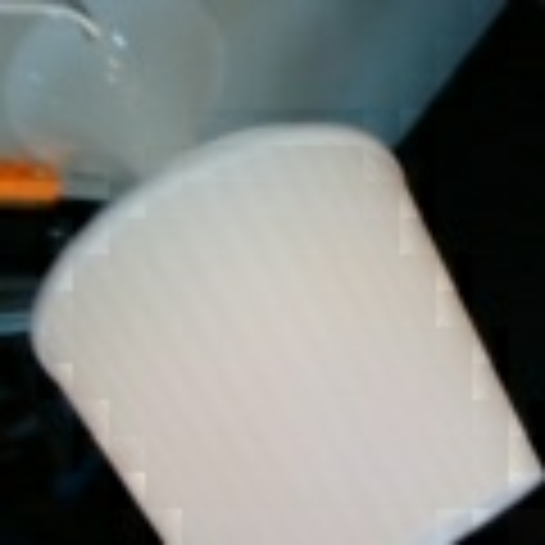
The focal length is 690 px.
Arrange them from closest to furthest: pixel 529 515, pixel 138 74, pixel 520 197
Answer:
pixel 138 74
pixel 520 197
pixel 529 515

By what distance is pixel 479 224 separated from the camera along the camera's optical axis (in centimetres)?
55.0

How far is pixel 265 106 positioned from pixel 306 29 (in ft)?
0.196

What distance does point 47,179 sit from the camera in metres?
0.406

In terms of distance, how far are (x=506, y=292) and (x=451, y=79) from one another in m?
0.175

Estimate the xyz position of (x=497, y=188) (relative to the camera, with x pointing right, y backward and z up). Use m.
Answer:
(0.156, -0.534, 0.082)

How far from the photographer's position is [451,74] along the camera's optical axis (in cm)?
54.4

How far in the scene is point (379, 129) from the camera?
0.553m

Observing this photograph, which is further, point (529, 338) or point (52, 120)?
point (529, 338)

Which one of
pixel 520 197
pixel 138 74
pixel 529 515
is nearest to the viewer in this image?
pixel 138 74

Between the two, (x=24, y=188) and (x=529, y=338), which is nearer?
(x=24, y=188)

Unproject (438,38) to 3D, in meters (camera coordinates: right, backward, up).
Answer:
(0.103, -0.498, 0.183)

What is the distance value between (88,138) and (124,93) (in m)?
0.037

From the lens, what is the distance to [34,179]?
401 millimetres

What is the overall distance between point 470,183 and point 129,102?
0.932 feet

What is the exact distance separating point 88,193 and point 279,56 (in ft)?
0.484

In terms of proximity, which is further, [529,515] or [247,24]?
[529,515]

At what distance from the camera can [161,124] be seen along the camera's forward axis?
399 mm

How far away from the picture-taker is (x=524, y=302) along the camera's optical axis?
0.541 m

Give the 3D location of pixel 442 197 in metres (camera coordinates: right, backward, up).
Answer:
(0.122, -0.566, 0.079)

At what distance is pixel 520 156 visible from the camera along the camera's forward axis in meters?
0.518

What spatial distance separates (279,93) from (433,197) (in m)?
0.174

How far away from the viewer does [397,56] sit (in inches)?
19.37
